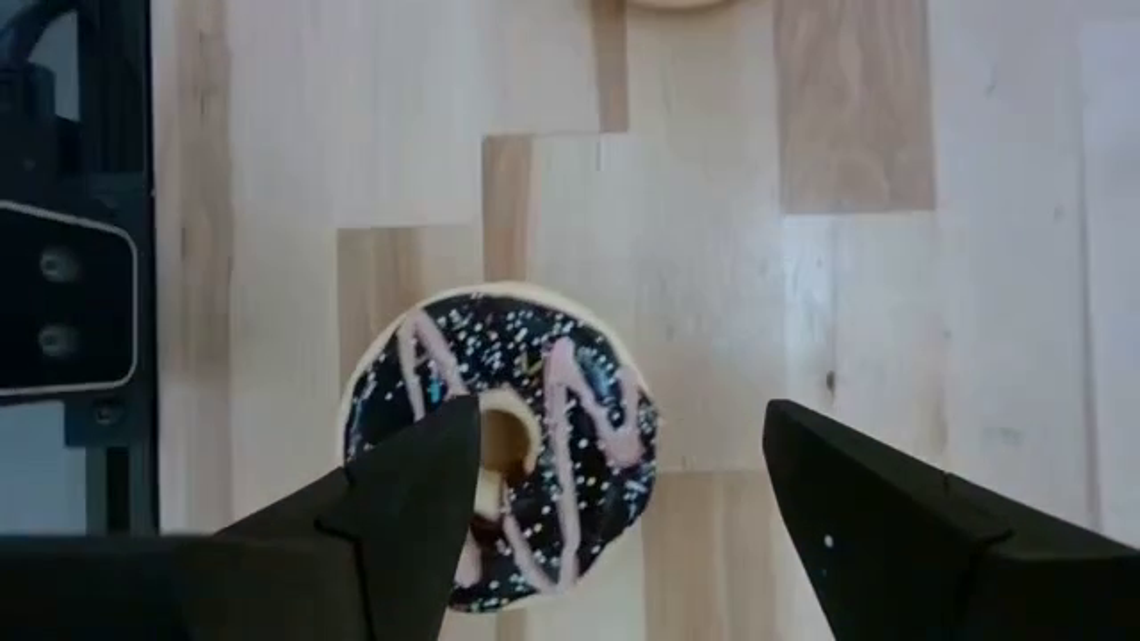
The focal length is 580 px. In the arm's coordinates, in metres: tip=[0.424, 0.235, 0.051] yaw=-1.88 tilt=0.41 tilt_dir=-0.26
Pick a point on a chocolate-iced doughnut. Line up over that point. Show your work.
Chocolate-iced doughnut: pixel (542, 446)
Where the gripper would land: (618, 407)
Offset right in the picture: about -0.019 m
Offset up in the picture: about -0.009 m
Picture right, in the arm's axes = (cos(yaw), sin(yaw)) = (cos(-1.88), sin(-1.88)) = (-0.304, -0.953)
Picture up, in the arm's axes = (-sin(yaw), cos(yaw)) = (0.953, -0.304)
Move = offset right * picture right + offset up * picture up = -0.019 * (-0.304, -0.953) + (-0.009) * (0.953, -0.304) = (-0.003, 0.021) m
New position = tip + move = (0.424, 0.235) + (-0.003, 0.021) = (0.421, 0.256) m
Distance to move = sqrt((-0.003)^2 + 0.021^2) = 0.021 m
Lined up already (within 0.02 m)? 0.021 >= 0.02, so no
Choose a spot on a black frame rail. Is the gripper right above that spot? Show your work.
Black frame rail: pixel (72, 285)
Where the gripper would land: (618, 407)
Offset right in the picture: about -0.132 m
Offset up in the picture: about 0.028 m
Picture right, in the arm's axes = (cos(yaw), sin(yaw)) = (cos(-1.88), sin(-1.88)) = (-0.304, -0.953)
Picture up, in the arm's axes = (-sin(yaw), cos(yaw)) = (0.953, -0.304)
Move = offset right * picture right + offset up * picture up = -0.132 * (-0.304, -0.953) + 0.028 * (0.953, -0.304) = (0.067, 0.117) m
New position = tip + move = (0.424, 0.235) + (0.067, 0.117) = (0.491, 0.352) m
Distance to move = sqrt(0.067^2 + 0.117^2) = 0.135 m
Lined up (within 0.02 m)? 0.135 >= 0.02, so no
